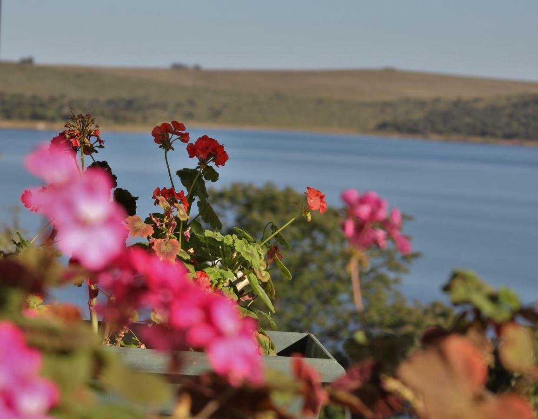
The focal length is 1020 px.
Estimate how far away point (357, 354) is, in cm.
89.0
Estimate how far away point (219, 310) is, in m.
0.758
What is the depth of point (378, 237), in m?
0.883
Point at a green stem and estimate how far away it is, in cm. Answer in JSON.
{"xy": [189, 204], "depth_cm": 174.9}
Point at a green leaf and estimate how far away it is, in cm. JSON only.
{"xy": [480, 295], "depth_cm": 84.4}
